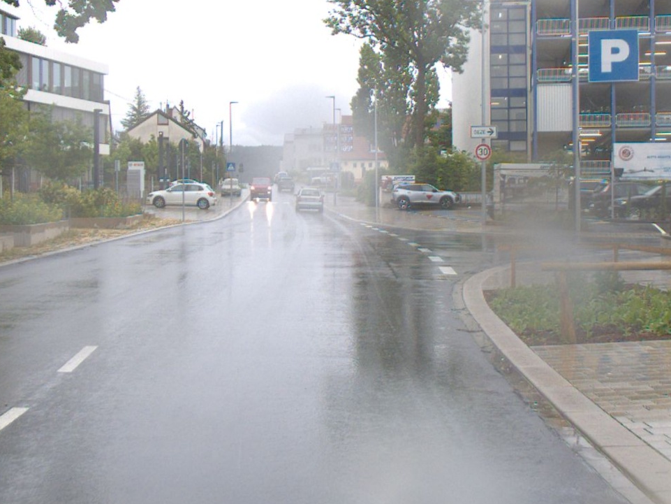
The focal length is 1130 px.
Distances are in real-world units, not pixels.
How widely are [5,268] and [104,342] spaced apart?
1023 centimetres

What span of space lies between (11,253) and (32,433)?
18.3 m

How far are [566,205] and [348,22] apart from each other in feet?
123

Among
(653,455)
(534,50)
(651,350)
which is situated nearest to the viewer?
(653,455)

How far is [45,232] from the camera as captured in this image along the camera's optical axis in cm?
2976

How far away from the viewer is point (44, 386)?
8.61 metres

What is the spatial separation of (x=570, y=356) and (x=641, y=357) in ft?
2.06

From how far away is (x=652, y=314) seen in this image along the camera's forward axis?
40.2ft

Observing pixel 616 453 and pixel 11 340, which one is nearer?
pixel 616 453

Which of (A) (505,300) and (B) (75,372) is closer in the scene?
(B) (75,372)

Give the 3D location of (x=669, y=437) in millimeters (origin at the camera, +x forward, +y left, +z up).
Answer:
(7025, -2044, -1080)

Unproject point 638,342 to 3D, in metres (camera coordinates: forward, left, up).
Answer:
(10.98, -2.91, -0.82)

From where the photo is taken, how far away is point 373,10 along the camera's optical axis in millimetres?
72689

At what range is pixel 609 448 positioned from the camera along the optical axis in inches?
271

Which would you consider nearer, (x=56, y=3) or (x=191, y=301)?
(x=191, y=301)

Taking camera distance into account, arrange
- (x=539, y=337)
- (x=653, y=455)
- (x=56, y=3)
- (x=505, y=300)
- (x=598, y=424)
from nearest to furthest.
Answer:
(x=653, y=455) → (x=598, y=424) → (x=539, y=337) → (x=505, y=300) → (x=56, y=3)

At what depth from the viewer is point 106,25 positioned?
24.2m

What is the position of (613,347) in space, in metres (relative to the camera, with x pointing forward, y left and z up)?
(10.93, -2.66, -0.87)

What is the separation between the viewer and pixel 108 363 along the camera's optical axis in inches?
387

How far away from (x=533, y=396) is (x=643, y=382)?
3.13ft

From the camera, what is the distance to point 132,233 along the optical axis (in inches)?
1427

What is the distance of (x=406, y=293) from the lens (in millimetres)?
42355

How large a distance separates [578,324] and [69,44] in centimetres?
1672
